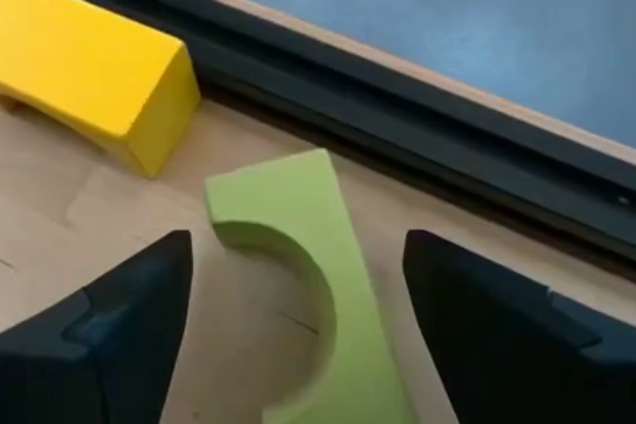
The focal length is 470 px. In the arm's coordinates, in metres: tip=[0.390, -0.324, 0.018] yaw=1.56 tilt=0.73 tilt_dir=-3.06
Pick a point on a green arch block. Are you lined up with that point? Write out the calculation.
Green arch block: pixel (280, 206)
Going straight down, the gripper lands at: (301, 251)
Gap right in the picture ≈ -0.004 m
Gap up in the picture ≈ 0.007 m
Picture right, in the arm's axes = (cos(yaw), sin(yaw)) = (cos(1.56), sin(1.56)) = (0.011, 1.000)
Picture up, in the arm's axes = (-sin(yaw), cos(yaw)) = (-1.000, 0.011)
Move = gap right × picture right + gap up × picture up = -0.004 × (0.011, 1.000) + 0.007 × (-1.000, 0.011) = (-0.007, -0.004) m
New position = tip + move = (0.390, -0.324) + (-0.007, -0.004) = (0.383, -0.328) m
Distance to move = √((-0.007)² + (-0.004)²) = 0.008 m
Lined up (within 0.02 m)? 0.008 < 0.02, so yes
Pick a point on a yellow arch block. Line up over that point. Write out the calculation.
Yellow arch block: pixel (71, 66)
Going straight down, the gripper lands at: (301, 251)
Gap right in the picture ≈ -0.054 m
Gap up in the picture ≈ 0.042 m
Picture right, in the arm's axes = (cos(yaw), sin(yaw)) = (cos(1.56), sin(1.56)) = (0.011, 1.000)
Picture up, in the arm's axes = (-sin(yaw), cos(yaw)) = (-1.000, 0.011)
Move = gap right × picture right + gap up × picture up = -0.054 × (0.011, 1.000) + 0.042 × (-1.000, 0.011) = (-0.043, -0.054) m
New position = tip + move = (0.390, -0.324) + (-0.043, -0.054) = (0.347, -0.378) m
Distance to move = √((-0.043)² + (-0.054)²) = 0.069 m
Lined up to begin with (within 0.02 m)? 0.069 ≥ 0.02, so no
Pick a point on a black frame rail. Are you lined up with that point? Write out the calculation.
Black frame rail: pixel (375, 119)
Going straight down, the gripper lands at: (301, 251)
Gap right in the picture ≈ 0.020 m
Gap up in the picture ≈ 0.032 m
Picture right, in the arm's axes = (cos(yaw), sin(yaw)) = (cos(1.56), sin(1.56)) = (0.011, 1.000)
Picture up, in the arm's axes = (-sin(yaw), cos(yaw)) = (-1.000, 0.011)
Move = gap right × picture right + gap up × picture up = 0.020 × (0.011, 1.000) + 0.032 × (-1.000, 0.011) = (-0.032, 0.020) m
New position = tip + move = (0.390, -0.324) + (-0.032, 0.020) = (0.358, -0.304) m
Distance to move = √((-0.032)² + 0.020²) = 0.038 m
Lined up (within 0.02 m)? 0.038 ≥ 0.02, so no
